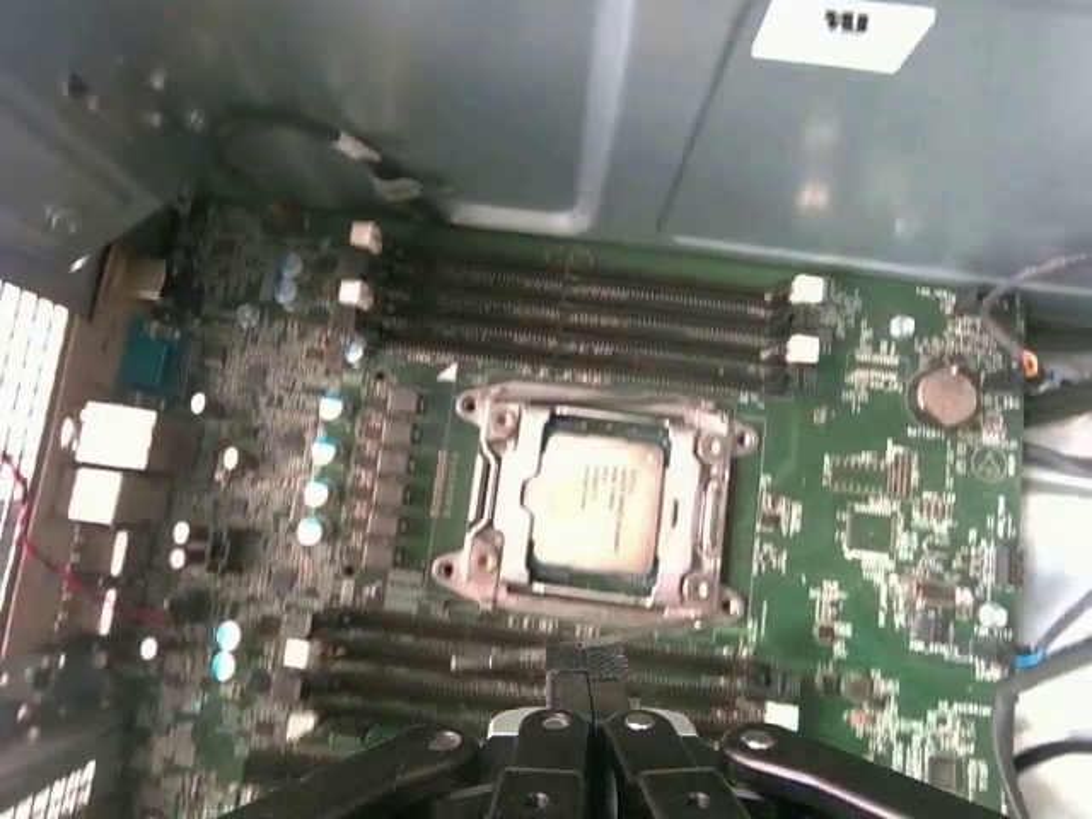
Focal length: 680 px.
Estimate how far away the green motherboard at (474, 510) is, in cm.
23.4
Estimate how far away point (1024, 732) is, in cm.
22.9
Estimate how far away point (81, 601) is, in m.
0.21
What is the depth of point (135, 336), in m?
0.23
